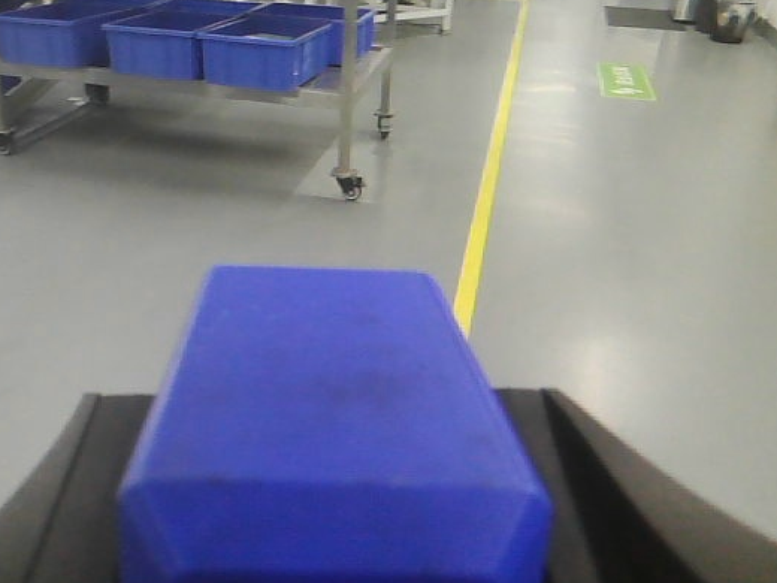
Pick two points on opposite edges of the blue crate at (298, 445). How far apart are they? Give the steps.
Real size ≈ 4.1 cm
Endpoints: (136, 445), (522, 445)
Apparent size = 522 - 136 = 386 px
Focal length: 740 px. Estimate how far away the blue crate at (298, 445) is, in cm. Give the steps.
Distance from the camera = focal length * real size / apparent size = 740 * 4.1 / 386 = 7.9 cm
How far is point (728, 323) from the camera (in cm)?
197.4
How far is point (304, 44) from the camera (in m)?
2.45
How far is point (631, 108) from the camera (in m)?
3.54
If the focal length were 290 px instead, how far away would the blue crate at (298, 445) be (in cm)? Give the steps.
Distance from the camera = focal length * real size / apparent size = 290 * 4.1 / 386 = 3.1 cm
